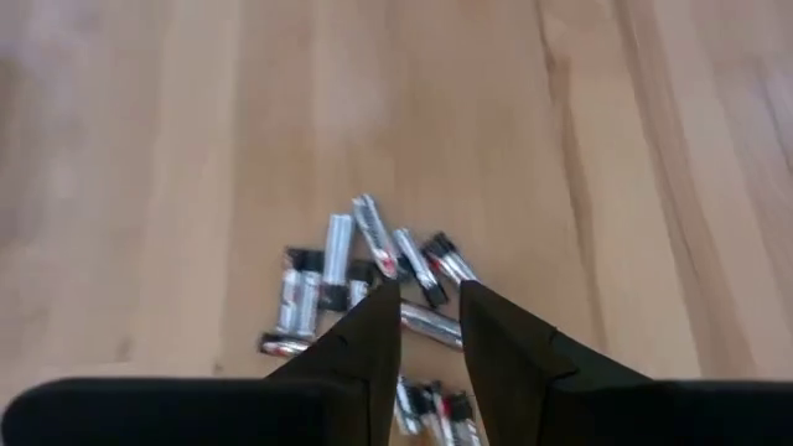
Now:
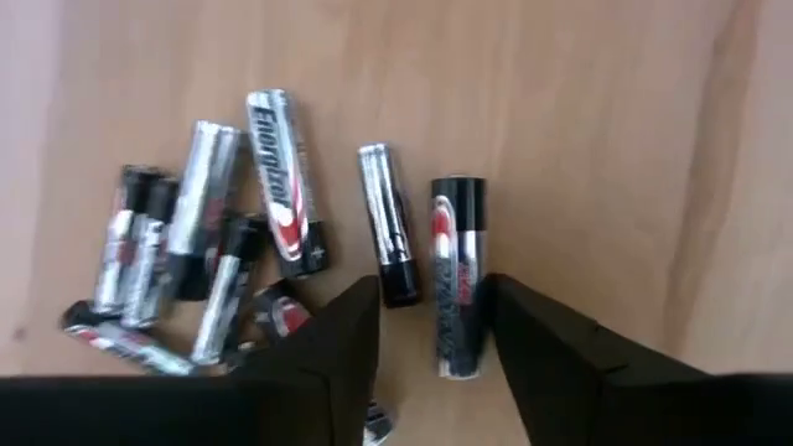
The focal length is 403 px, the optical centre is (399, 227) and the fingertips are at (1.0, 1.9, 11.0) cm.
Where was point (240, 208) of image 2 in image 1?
[358, 257]
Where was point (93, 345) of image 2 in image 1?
[281, 352]
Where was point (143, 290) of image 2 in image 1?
[311, 311]
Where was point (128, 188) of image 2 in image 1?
[293, 258]
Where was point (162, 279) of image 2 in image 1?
[321, 303]
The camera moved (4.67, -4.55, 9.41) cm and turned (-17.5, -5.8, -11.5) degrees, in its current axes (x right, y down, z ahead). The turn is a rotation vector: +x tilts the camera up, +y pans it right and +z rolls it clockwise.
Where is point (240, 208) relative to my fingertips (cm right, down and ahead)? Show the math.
Same point in image 1: (358, 257)
Lens distortion: small
With the camera's turn undone = (358, 257) rotated by (17.5, 5.8, 11.5) degrees = (406, 128)
Shift in x = 406 - 240 = 166 px
Pixels from centre = 406 - 399 = 7 px
Depth = (focal length × move right - pixels from centre × move ahead) / shift = (403 × 4.67 - 7 × 9.41) / 166 = (1882.01 - 65.87) / 166 = 1816.14 / 166 = 10.9 cm
Right of the camera = (x - centre x) × depth / focal length = (240 - 399) × 10.9 / 403 = -4.3 cm
Down from the camera = (y - centre y) × depth / focal length = (208 - 227) × 10.9 / 403 = -0.5 cm
From the fingertips = (right, down, depth) - fingertips = (-4.3, -0.5, 10.9) - (1.0, 1.9, 11.0) = (-5.3, -2.4, -0.1) cm
Between the fingers? no
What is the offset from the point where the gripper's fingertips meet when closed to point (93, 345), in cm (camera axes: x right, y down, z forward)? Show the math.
Same point in image 1: (281, 352)
Lens distortion: small
With the camera's turn undone = (281, 352) rotated by (17.5, 5.8, 11.5) degrees = (319, 204)
Shift in x = 319 - 93 = 226 px
Pixels from centre = 319 - 399 = -80 px
Depth = (focal length × move right - pixels from centre × move ahead) / shift = (403 × 4.67 - (-80) × 9.41) / 226 = (1882.01 - (-752.8)) / 226 = 2634.81 / 226 = 11.7 cm
Right of the camera = (x - centre x) × depth / focal length = (93 - 399) × 11.7 / 403 = -8.9 cm
Down from the camera = (y - centre y) × depth / focal length = (345 - 227) × 11.7 / 403 = 3.4 cm
From the fingertips = (right, down, depth) - fingertips = (-8.9, 3.4, 11.7) - (1.0, 1.9, 11.0) = (-9.9, 1.5, 0.7) cm
Between the fingers? no
